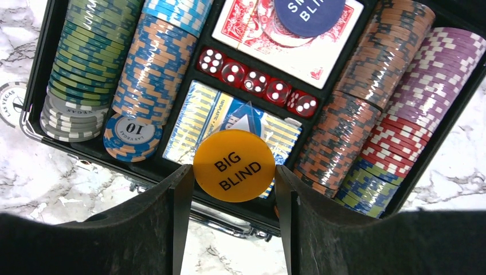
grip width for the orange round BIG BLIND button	4.8 centimeters.
